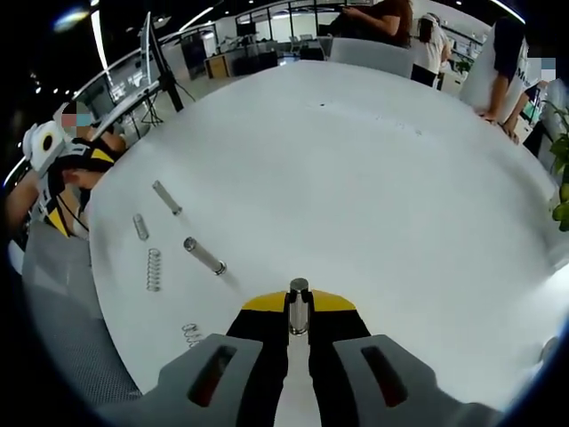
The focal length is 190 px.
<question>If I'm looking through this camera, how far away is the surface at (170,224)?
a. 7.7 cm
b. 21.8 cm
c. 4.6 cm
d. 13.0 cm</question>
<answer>b. 21.8 cm</answer>
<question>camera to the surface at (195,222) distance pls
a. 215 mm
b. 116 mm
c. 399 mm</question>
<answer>a. 215 mm</answer>
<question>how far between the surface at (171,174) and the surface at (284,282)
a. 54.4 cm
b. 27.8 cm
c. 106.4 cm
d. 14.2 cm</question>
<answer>b. 27.8 cm</answer>
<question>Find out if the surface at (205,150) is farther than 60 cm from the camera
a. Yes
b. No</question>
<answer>b. No</answer>
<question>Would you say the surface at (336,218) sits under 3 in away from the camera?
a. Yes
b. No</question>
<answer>b. No</answer>
